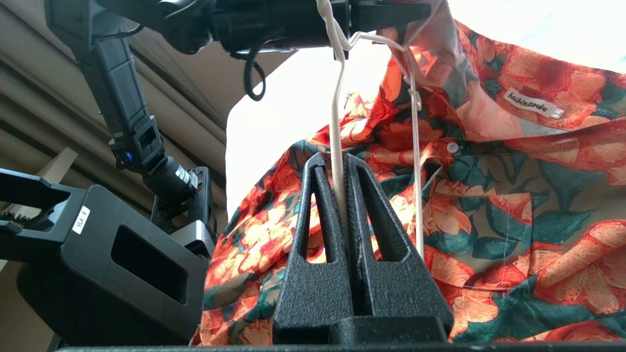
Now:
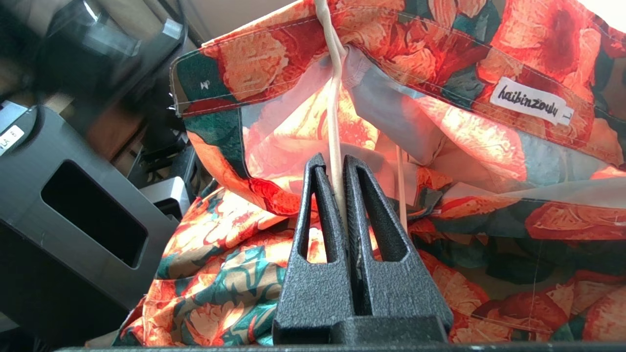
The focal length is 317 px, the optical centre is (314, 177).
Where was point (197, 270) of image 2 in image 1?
[238, 296]
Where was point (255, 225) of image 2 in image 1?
[281, 249]
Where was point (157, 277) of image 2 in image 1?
[204, 308]
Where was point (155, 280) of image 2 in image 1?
[204, 311]
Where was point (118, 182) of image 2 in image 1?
[156, 234]
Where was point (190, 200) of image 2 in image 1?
[213, 238]
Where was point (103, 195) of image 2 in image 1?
[149, 248]
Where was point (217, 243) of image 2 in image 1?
[251, 270]
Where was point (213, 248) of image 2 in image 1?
[249, 274]
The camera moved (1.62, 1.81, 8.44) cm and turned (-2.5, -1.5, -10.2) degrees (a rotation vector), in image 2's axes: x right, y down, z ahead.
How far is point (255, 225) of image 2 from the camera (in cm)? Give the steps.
Same point in image 1: (281, 249)
Lens distortion: small
With the camera's turn undone = (281, 249) rotated by (2.5, 1.5, 10.2) degrees = (279, 228)
Parallax in x = 279 - 255 = 24 px
Pixels from centre = 279 - 314 = -35 px
Depth = (focal length * move right - pixels from centre * move ahead) / parallax = (317 * 1.62 - (-35) * 8.44) / 24 = (513.54 - (-295.4)) / 24 = 808.94 / 24 = 33.7 cm
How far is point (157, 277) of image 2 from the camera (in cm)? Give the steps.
Same point in image 1: (204, 308)
Lens distortion: small
With the camera's turn undone = (204, 308) rotated by (2.5, 1.5, 10.2) degrees = (195, 271)
Parallax in x = 195 - 157 = 38 px
Pixels from centre = 195 - 314 = -119 px
Depth = (focal length * move right - pixels from centre * move ahead) / parallax = (317 * 1.62 - (-119) * 8.44) / 38 = (513.54 - (-1004.36)) / 38 = 1517.9 / 38 = 39.9 cm
